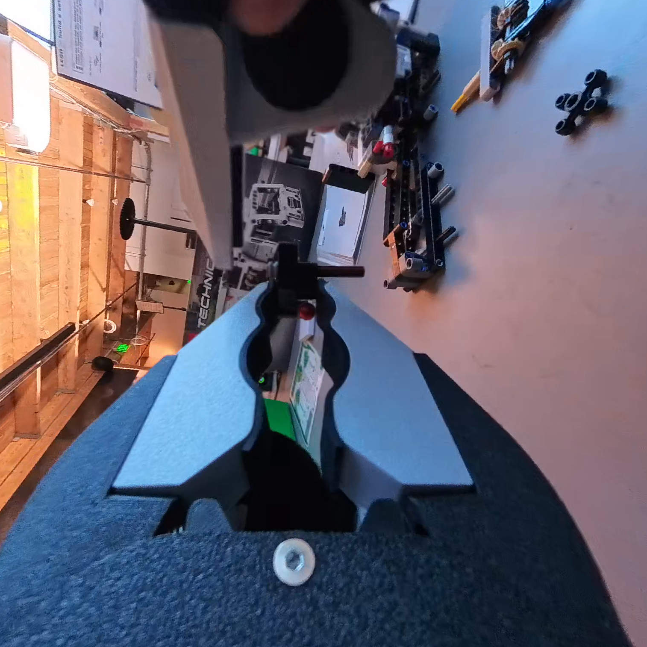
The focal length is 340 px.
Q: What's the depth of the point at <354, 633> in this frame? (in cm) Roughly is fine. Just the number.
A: 4
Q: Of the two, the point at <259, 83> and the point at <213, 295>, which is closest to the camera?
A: point at <259, 83>
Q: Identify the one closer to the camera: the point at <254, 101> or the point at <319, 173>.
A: point at <254, 101>
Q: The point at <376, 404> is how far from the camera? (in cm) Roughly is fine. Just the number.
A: 8
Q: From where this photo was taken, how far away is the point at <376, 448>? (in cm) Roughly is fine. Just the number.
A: 7
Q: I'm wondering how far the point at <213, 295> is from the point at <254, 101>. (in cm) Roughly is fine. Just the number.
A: 51
